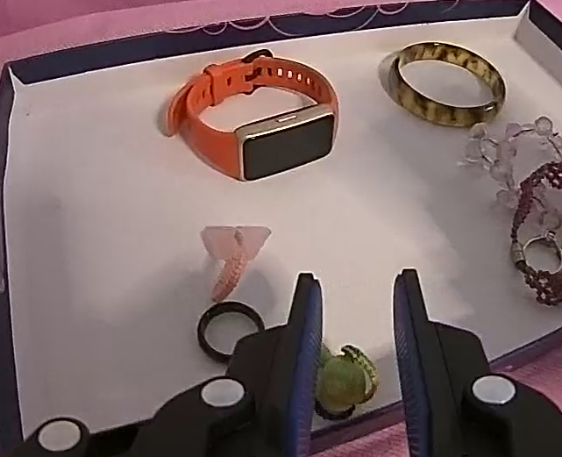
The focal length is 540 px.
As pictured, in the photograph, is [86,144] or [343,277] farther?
[86,144]

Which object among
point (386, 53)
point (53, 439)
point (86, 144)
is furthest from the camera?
point (386, 53)

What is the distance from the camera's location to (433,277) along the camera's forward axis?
195 mm

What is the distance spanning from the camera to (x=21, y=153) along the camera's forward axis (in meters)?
0.215

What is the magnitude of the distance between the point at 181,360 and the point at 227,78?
0.130 meters

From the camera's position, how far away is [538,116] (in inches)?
10.06

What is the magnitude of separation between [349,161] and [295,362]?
0.478 feet

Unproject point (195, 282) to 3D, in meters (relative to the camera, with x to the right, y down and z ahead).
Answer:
(-0.030, 0.019, 0.189)

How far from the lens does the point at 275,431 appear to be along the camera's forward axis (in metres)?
0.080

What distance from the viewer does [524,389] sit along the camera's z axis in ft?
0.253

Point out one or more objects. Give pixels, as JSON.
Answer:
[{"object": "green ring", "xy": [345, 381]}]

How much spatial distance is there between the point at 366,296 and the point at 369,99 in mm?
110

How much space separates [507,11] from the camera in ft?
0.930

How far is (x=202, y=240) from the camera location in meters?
0.199

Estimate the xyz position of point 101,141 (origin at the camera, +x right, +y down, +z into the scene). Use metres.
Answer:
(-0.080, -0.036, 0.226)

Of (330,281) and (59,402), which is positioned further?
(330,281)

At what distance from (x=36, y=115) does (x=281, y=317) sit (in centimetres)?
14.8

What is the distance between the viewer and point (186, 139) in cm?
22.7
